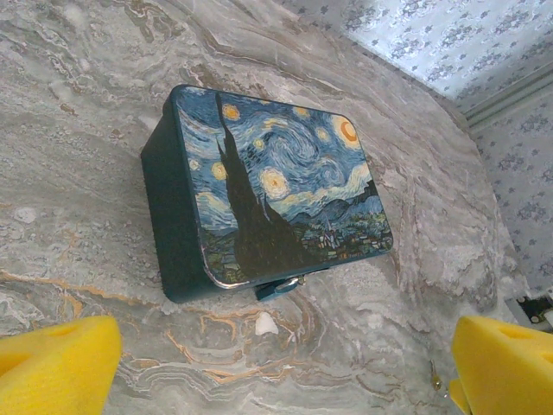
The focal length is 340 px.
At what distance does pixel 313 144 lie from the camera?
0.848 feet

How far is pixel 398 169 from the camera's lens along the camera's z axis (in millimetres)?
488

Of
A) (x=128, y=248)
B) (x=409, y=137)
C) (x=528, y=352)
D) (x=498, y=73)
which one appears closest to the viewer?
(x=528, y=352)

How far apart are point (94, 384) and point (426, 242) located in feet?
1.51

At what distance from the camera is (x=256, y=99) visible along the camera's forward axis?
236mm

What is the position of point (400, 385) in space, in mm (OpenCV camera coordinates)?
(127, 179, 338)

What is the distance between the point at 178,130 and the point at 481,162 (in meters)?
0.72

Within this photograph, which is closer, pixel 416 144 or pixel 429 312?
pixel 429 312

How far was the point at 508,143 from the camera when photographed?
28.57 inches

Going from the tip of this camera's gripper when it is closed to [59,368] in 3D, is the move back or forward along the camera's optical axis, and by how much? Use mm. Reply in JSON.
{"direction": "back", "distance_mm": 22}

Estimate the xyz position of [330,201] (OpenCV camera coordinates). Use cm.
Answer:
(4.1, -0.5, 24.7)

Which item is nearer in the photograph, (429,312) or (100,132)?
(100,132)

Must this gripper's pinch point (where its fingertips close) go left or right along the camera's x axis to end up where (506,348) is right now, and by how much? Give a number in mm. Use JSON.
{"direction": "right", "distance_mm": 48}

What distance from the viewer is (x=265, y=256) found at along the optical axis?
0.20 metres

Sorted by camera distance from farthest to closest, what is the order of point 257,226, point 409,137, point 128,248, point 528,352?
point 409,137, point 128,248, point 257,226, point 528,352

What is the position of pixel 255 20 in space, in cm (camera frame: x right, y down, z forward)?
(-2.3, -22.4, 40.3)

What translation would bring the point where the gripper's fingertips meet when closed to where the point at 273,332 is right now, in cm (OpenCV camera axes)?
(-0.3, 6.6, 18.0)

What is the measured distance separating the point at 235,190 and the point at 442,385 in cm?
34.4

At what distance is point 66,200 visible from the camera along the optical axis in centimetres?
21.6

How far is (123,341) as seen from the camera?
20.7cm

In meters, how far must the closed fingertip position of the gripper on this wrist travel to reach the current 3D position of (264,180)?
0.13

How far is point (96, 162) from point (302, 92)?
0.26 m

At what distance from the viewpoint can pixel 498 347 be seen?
7.4 cm

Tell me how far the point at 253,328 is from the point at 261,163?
0.430 ft

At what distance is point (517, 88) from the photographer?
70.1 centimetres

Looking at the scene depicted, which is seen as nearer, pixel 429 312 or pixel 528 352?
pixel 528 352

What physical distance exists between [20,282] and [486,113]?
87.2 centimetres
